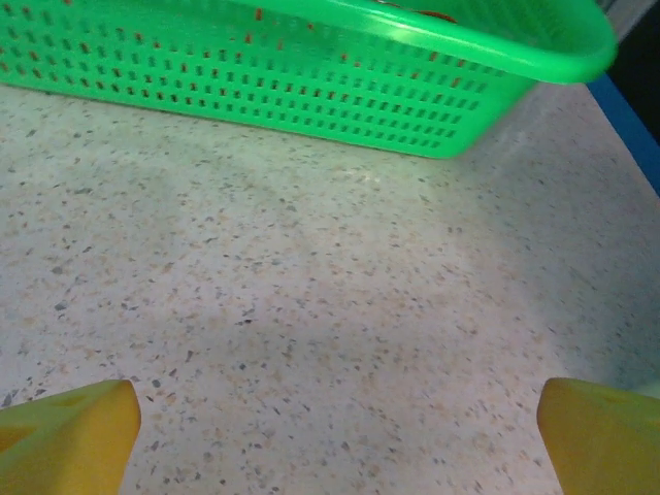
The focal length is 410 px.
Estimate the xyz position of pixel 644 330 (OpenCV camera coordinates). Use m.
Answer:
(0.182, 0.046, 0.232)

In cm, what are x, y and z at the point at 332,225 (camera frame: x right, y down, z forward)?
(0.1, -1.4, 21.8)

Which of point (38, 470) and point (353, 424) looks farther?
point (353, 424)

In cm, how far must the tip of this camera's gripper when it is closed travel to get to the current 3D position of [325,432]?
7.6

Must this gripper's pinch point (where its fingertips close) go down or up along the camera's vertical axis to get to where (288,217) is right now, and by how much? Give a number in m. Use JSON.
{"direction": "up", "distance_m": 0.053}

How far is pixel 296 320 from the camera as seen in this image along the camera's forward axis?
182 millimetres

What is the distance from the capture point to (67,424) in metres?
0.072

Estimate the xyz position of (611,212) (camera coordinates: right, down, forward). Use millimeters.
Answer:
(202, -28, 288)

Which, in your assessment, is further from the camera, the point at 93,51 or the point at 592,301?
the point at 592,301

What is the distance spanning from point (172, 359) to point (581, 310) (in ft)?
0.711

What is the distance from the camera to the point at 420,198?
0.247m

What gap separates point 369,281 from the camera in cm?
20.4

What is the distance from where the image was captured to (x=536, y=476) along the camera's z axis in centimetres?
17.0

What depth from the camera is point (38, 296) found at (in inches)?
6.32

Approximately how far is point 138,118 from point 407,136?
0.155 m

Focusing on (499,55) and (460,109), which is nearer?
(499,55)

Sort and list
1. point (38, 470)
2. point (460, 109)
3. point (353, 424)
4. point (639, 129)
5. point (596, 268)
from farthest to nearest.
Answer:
point (639, 129) > point (596, 268) > point (460, 109) > point (353, 424) > point (38, 470)

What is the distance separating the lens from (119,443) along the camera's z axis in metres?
0.088

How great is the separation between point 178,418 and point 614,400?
137 mm

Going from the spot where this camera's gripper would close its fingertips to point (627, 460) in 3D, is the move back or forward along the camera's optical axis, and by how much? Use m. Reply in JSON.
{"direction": "back", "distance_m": 0.025}

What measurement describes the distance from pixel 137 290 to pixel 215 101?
0.354 feet

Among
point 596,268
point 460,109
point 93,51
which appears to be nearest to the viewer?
point 93,51

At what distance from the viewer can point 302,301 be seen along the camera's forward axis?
0.618ft

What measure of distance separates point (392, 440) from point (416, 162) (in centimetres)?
17.2

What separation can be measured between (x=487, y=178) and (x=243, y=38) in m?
0.180

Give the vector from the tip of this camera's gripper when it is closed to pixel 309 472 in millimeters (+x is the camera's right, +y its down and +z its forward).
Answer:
(-9, 48, 57)

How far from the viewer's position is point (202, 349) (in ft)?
0.542
